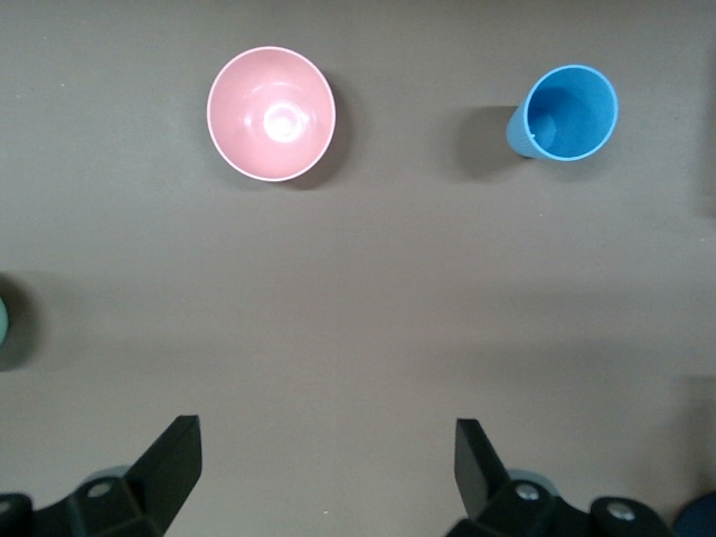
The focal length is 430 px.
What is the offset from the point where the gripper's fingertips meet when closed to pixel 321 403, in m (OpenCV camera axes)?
(-0.039, 0.110, 0.388)

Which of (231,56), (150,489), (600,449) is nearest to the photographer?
(150,489)

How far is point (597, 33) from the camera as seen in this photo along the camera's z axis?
46.9cm

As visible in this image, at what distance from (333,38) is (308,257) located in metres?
0.251

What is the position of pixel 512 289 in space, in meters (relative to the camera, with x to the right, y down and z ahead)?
(0.182, 0.023, 0.518)

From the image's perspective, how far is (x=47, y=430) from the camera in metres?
0.580

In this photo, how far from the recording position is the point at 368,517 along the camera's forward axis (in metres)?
0.575

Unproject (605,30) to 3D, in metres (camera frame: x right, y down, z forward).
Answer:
(0.268, -0.262, 0.469)

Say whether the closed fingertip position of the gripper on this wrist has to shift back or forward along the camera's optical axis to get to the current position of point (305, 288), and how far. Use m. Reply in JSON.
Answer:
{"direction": "forward", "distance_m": 0.366}

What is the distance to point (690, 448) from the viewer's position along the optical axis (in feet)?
1.760

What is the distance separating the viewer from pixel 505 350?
530mm

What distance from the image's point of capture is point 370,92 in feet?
1.611

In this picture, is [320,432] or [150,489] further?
[320,432]

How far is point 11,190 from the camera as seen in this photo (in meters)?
0.530

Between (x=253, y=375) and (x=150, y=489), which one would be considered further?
(x=253, y=375)

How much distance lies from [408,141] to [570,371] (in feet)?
1.120

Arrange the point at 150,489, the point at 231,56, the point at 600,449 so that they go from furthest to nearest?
the point at 600,449 > the point at 231,56 > the point at 150,489

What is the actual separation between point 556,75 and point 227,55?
0.353 metres

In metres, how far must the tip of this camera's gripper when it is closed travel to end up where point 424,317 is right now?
0.375

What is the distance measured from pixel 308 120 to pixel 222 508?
519 millimetres

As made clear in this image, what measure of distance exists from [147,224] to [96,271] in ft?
0.301

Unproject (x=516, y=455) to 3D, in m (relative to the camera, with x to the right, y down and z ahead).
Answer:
(0.199, 0.237, 0.550)

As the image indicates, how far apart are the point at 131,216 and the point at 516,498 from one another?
1.789 ft

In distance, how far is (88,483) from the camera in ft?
0.343

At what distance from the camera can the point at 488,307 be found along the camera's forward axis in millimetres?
522

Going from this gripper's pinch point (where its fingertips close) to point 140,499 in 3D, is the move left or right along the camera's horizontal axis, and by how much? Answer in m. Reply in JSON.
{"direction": "left", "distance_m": 0.046}
